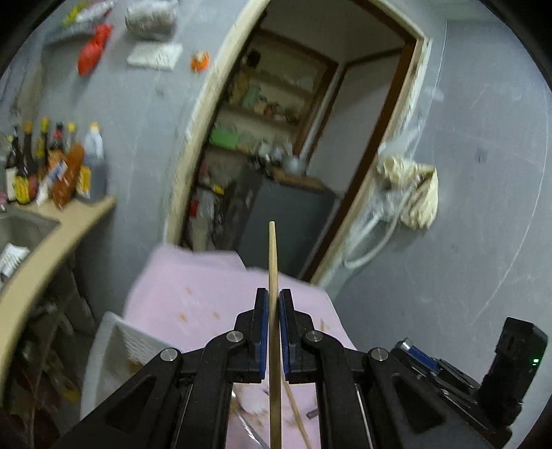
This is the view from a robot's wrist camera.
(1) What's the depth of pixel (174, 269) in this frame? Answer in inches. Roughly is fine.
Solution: 17 inches.
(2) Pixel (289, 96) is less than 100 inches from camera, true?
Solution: Yes.
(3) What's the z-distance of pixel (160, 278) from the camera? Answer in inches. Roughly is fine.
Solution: 15 inches.
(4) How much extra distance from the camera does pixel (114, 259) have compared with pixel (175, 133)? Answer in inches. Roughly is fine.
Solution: 6 inches.
